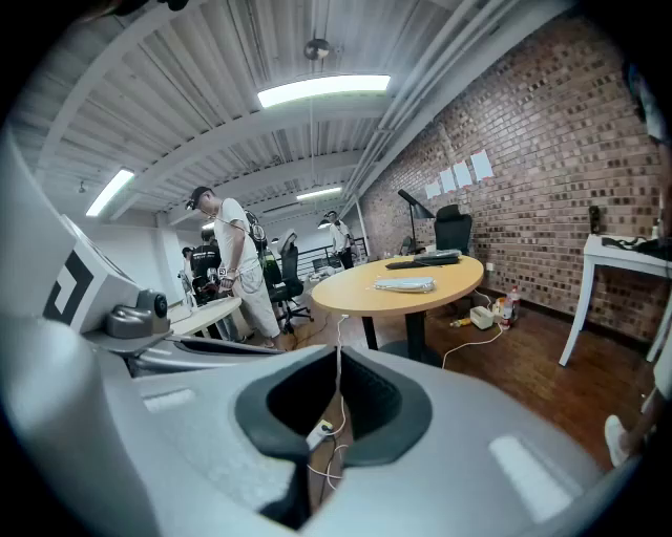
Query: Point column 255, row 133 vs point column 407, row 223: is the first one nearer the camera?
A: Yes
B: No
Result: A
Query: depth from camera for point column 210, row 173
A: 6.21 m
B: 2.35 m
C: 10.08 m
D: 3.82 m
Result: B
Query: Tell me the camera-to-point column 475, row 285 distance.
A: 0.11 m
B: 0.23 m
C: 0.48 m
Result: C
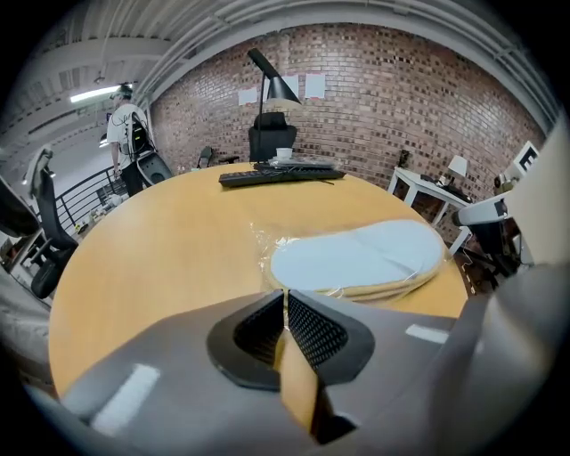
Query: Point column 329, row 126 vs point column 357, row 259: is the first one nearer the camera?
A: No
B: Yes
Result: A
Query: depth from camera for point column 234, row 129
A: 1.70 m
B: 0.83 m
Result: A
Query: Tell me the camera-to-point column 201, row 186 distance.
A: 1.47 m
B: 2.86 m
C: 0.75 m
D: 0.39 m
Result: D
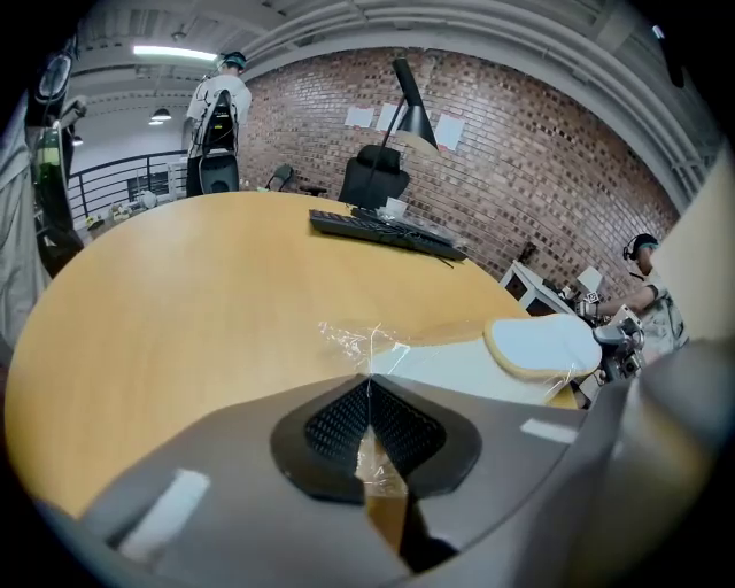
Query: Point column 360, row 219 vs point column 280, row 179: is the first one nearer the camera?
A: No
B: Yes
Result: B
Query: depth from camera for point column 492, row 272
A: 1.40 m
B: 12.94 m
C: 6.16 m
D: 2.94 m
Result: A
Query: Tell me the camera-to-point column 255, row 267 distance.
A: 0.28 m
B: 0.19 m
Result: B
